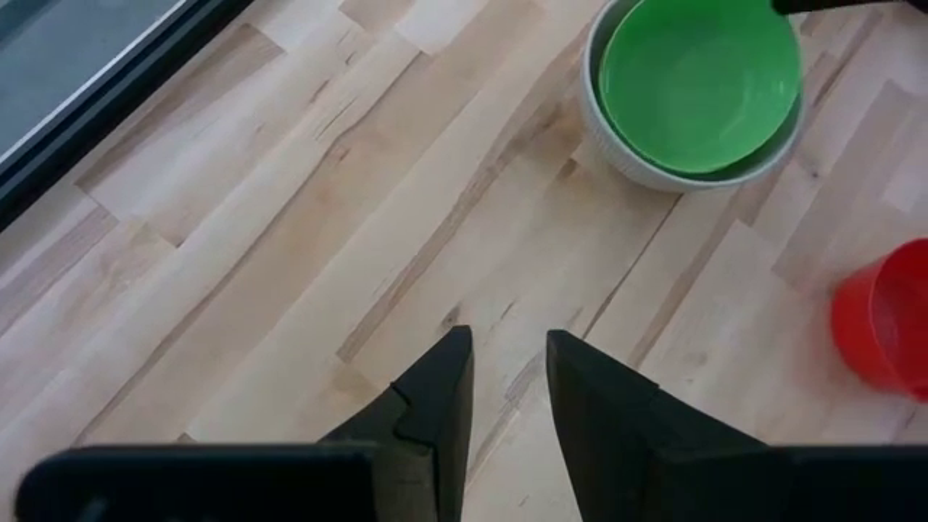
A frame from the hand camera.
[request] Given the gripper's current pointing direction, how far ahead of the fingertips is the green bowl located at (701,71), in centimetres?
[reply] 27.0 centimetres more.
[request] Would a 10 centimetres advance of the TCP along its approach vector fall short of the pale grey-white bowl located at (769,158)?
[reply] yes
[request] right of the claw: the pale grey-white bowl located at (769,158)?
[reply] yes
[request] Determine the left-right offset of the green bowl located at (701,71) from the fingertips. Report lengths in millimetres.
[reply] 158 millimetres right, approximately.
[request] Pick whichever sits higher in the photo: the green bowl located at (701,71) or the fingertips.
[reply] In the photo, the green bowl located at (701,71) appears higher than the fingertips.
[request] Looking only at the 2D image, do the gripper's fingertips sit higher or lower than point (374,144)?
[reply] The gripper's fingertips are lower in the 2D image.
